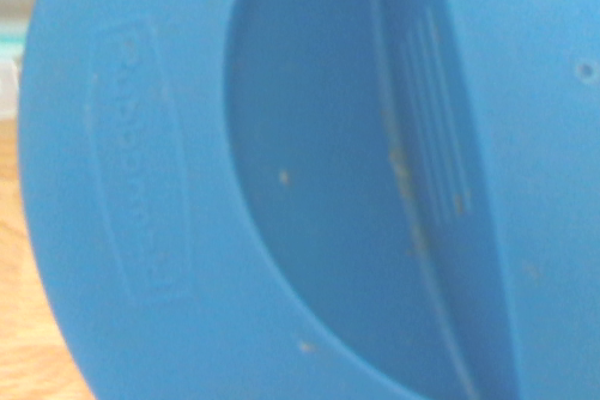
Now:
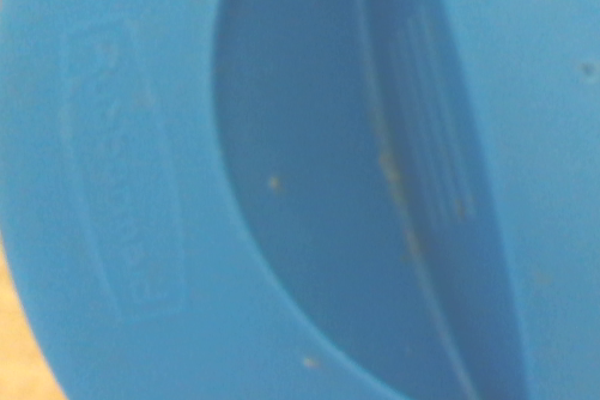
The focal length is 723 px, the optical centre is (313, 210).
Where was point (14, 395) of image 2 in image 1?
out of view
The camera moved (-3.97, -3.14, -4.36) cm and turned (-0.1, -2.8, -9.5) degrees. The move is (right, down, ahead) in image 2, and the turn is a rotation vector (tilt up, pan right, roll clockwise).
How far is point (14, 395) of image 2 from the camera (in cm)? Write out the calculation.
In image 1: out of view, so can't triangulate
Depth by eye ≈ 39.3 cm
